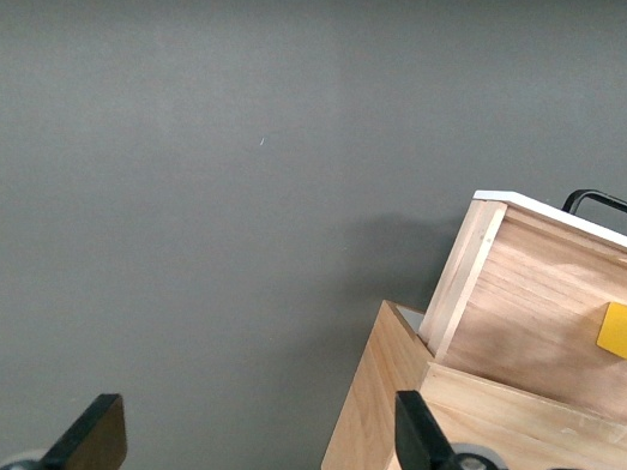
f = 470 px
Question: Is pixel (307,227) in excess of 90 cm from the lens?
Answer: nope

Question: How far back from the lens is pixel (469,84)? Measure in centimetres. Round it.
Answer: 57 cm

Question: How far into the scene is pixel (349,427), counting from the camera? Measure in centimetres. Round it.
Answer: 57 cm

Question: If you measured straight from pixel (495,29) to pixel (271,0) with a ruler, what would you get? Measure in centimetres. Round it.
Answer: 27 cm

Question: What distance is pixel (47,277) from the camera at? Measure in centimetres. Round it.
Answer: 59 cm

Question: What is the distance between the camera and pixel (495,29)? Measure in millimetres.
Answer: 565 mm

